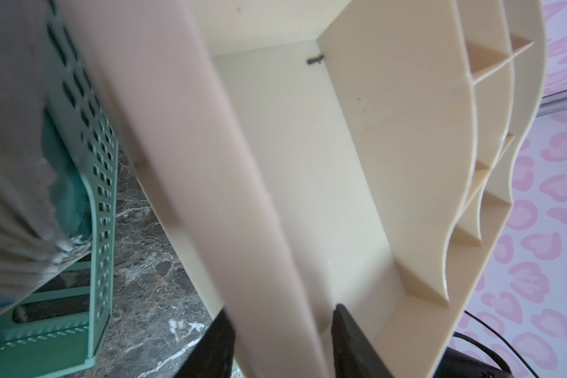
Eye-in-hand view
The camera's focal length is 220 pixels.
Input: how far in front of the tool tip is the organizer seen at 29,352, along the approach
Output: I'd say 3.8 centimetres.
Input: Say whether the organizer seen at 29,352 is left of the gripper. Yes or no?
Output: yes
